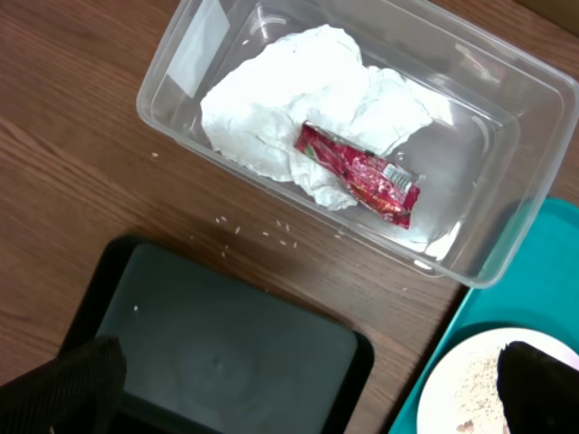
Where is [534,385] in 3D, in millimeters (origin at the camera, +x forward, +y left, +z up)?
(78, -51, -35)

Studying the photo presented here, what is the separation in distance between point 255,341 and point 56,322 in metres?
0.20

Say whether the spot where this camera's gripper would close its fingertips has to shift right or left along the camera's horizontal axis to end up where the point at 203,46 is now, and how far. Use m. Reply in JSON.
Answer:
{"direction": "left", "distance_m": 0.082}

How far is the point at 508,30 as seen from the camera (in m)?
0.40

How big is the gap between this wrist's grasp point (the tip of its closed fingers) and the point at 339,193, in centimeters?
29.5

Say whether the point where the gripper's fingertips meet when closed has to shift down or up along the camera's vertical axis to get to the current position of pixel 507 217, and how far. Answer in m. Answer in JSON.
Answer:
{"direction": "up", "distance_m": 0.034}

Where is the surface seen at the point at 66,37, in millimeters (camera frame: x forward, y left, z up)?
(422, 231, 187)

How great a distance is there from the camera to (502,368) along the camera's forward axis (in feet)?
0.30

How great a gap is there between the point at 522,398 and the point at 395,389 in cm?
34.7

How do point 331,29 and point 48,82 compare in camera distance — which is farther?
point 48,82

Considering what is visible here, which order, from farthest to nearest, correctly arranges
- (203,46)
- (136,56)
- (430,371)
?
(136,56), (430,371), (203,46)

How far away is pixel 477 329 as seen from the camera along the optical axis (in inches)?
15.38

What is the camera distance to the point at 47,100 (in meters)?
0.42

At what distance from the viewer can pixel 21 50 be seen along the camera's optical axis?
424 mm

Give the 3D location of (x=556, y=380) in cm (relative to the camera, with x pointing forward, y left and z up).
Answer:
(7.1, -5.1, -3.1)

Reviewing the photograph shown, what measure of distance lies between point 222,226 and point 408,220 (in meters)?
0.19

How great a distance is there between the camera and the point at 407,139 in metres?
0.40

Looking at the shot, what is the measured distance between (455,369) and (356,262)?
5.74 inches

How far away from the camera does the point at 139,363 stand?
404 millimetres

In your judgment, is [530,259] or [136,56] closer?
[530,259]

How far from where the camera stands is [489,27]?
40.3cm

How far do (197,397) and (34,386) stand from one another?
14.50 inches

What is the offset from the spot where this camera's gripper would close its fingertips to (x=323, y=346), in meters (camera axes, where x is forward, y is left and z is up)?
(0.302, -0.030, -0.098)

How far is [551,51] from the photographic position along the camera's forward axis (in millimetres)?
399

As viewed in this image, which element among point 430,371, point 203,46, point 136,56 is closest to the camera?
point 203,46

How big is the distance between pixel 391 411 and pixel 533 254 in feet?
0.72

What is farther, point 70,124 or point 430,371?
point 70,124
